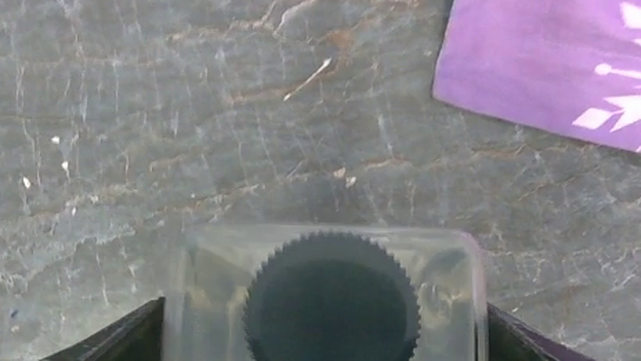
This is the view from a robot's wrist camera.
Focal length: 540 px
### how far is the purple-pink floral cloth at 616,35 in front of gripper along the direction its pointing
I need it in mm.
179 millimeters.

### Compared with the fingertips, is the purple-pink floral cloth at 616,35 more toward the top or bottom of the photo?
Top.

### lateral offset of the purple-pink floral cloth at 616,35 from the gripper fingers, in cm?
Right: 15 centimeters.

